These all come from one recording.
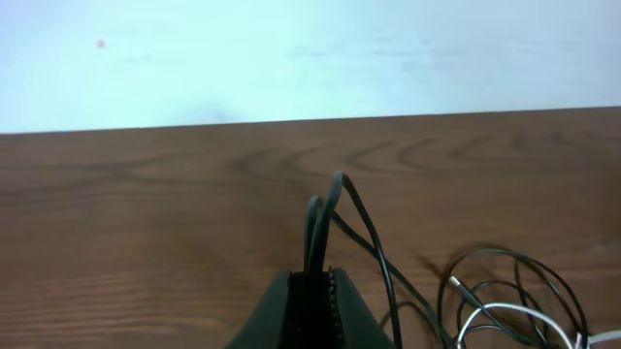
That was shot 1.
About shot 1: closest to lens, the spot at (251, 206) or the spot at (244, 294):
The spot at (244, 294).
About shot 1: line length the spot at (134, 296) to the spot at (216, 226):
13.6 centimetres.
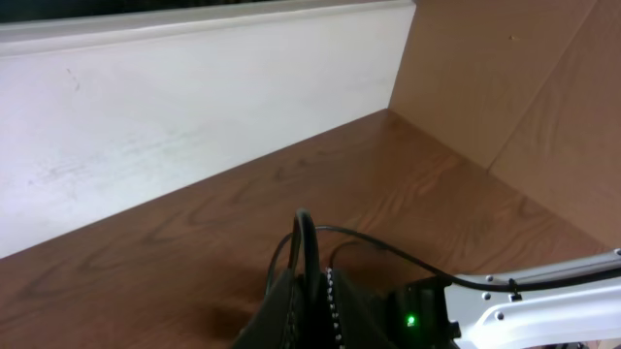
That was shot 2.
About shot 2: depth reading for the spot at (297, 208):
75.6 centimetres.
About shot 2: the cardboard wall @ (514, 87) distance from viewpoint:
81.7 centimetres.
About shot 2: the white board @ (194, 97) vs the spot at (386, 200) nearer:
The white board @ (194, 97).
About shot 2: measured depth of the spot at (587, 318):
22.7 centimetres.
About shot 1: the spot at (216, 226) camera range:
47.7 centimetres.
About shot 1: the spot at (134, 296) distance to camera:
41.1 centimetres.
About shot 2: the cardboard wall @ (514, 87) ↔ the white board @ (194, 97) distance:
78.9 centimetres.
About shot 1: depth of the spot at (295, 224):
48.5 centimetres.
